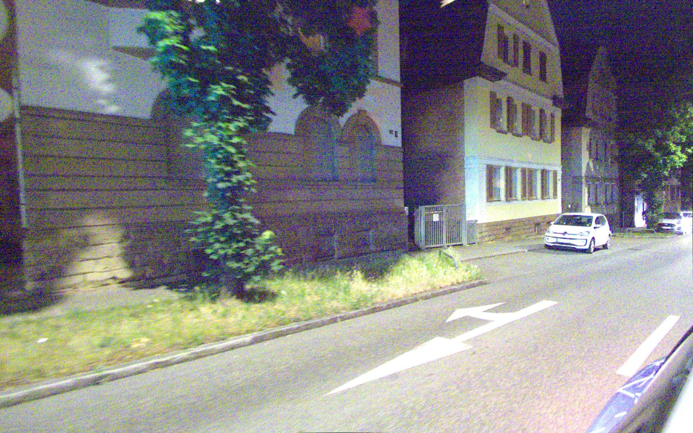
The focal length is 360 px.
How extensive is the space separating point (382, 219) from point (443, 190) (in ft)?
20.6

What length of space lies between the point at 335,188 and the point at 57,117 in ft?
19.8

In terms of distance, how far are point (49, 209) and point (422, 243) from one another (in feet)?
33.3

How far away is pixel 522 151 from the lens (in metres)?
17.2

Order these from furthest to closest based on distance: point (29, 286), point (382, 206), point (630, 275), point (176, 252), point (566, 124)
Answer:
point (566, 124)
point (382, 206)
point (630, 275)
point (176, 252)
point (29, 286)

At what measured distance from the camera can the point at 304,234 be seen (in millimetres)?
9127

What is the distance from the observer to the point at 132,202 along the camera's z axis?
262 inches

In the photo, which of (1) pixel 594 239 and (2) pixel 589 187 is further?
(2) pixel 589 187

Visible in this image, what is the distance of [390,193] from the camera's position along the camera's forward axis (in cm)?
1125

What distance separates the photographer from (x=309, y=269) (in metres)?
8.31

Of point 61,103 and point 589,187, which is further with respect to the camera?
point 589,187

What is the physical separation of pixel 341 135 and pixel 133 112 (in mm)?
5083

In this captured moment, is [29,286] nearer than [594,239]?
Yes

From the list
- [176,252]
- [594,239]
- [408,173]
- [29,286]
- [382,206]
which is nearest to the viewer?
[29,286]

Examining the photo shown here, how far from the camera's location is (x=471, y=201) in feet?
49.5

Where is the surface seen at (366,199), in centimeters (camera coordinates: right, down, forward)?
(73, -36, 1056)

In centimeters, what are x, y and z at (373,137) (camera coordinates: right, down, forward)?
(95, -218, 1090)

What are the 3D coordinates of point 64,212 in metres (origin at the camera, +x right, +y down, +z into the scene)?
(-4.67, 0.00, 6.02)

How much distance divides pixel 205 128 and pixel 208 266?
1.83 metres

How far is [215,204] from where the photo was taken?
4.95 metres

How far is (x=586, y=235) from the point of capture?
525 inches

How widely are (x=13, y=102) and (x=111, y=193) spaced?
2082mm

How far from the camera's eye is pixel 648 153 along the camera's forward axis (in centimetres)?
2257
